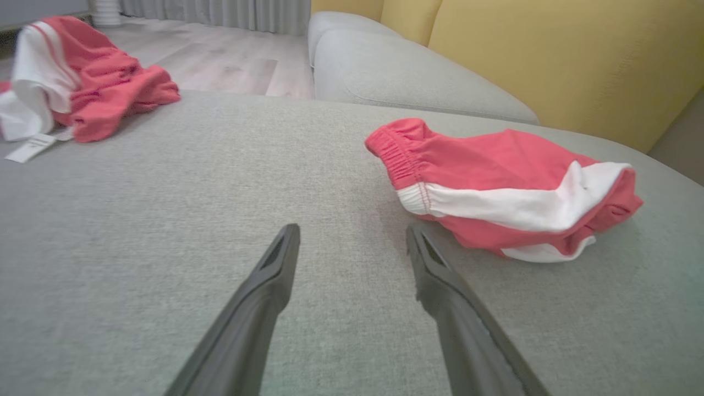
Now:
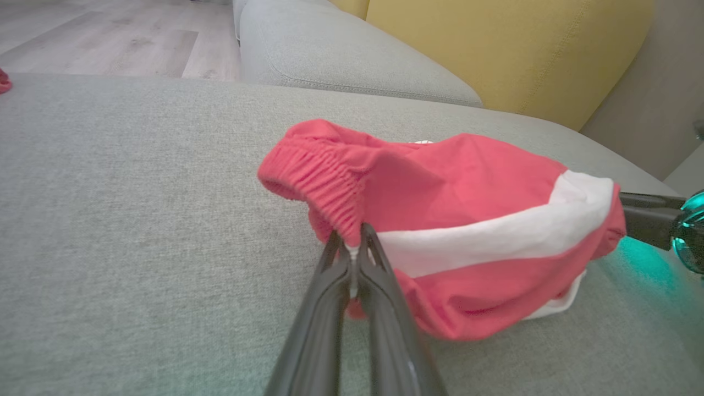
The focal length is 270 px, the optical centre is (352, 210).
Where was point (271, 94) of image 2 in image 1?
[352, 109]
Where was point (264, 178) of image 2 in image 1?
[368, 145]
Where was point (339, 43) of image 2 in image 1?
[403, 68]
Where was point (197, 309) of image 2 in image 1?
[318, 223]
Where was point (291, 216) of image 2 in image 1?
[371, 184]
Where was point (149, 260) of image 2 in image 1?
[290, 197]
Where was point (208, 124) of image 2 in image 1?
[313, 126]
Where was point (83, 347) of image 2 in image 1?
[261, 232]
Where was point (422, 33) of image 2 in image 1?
[482, 57]
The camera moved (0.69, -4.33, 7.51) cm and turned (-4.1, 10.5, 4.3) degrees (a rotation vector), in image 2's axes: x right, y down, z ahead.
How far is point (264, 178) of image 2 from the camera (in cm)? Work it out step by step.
Match in image 1: (368, 145)
Lens distortion: small
Without the rotation = (368, 145) rotated by (4.1, -10.5, -4.3) degrees = (312, 124)
Shift in y = 124 - 178 = -54 px
Pixels from centre = 124 - 210 = -86 px
Depth = (focal length × move down - pixels from centre × move ahead) / shift = (270 × (-4.33) - (-86) × 7.51) / (-54) = (-1169.1 - (-645.86)) / (-54) = -523.24 / (-54) = 9.7 cm
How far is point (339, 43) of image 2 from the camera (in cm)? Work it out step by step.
Match in image 1: (403, 68)
Lens distortion: small
Without the rotation = (403, 68) rotated by (4.1, -10.5, -4.3) degrees = (342, 43)
Shift in x = 342 - 339 = 3 px, too small to triangulate
Depth ≈ 65.2 cm
